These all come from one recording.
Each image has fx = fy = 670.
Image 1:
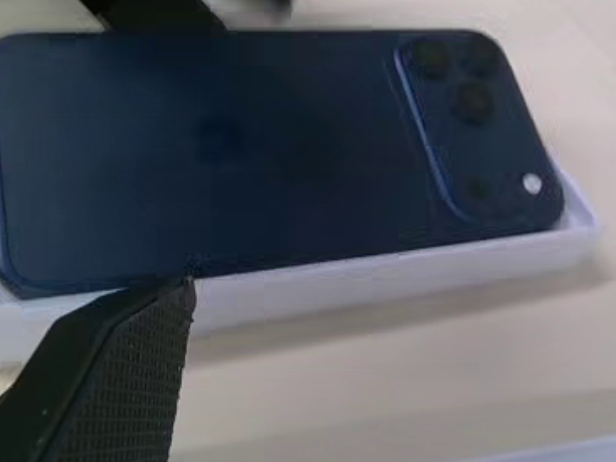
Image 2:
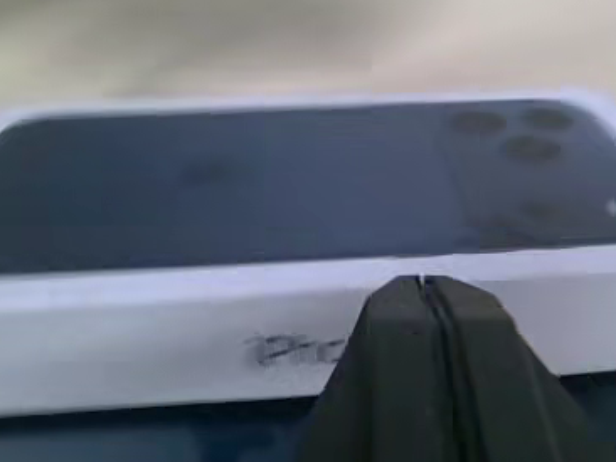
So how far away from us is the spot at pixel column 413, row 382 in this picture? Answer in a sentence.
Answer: Relative to the camera, the spot at pixel column 413, row 382 sits at a depth of 66 millimeters.
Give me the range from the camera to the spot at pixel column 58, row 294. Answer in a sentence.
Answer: In camera coordinates, the spot at pixel column 58, row 294 has a depth of 109 millimeters.
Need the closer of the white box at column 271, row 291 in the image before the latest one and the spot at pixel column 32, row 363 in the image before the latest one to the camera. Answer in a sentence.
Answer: Looking at the white box at column 271, row 291 in the image before the latest one and the spot at pixel column 32, row 363 in the image before the latest one, the camera sits closer to the spot at pixel column 32, row 363 in the image before the latest one.
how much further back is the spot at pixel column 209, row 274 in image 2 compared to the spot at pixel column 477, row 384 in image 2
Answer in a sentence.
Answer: The camera's distance to the spot at pixel column 209, row 274 in image 2 is greater than its distance to the spot at pixel column 477, row 384 in image 2 by 44 millimeters.
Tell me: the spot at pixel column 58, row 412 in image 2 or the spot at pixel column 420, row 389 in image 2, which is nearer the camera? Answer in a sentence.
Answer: Comparing the spot at pixel column 58, row 412 in image 2 and the spot at pixel column 420, row 389 in image 2, the smaller distance from the camera belongs to the spot at pixel column 420, row 389 in image 2.
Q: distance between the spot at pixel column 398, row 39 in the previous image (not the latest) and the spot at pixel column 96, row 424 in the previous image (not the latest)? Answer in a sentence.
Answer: distance from the spot at pixel column 398, row 39 in the previous image (not the latest) to the spot at pixel column 96, row 424 in the previous image (not the latest) is roughly 175 millimeters
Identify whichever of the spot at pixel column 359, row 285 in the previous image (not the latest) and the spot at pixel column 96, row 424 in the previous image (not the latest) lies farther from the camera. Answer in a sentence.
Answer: Between the spot at pixel column 359, row 285 in the previous image (not the latest) and the spot at pixel column 96, row 424 in the previous image (not the latest), the more distant from the lens is the spot at pixel column 359, row 285 in the previous image (not the latest).
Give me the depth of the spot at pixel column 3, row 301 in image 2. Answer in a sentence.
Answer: The photo places the spot at pixel column 3, row 301 in image 2 at a depth of 109 millimeters.
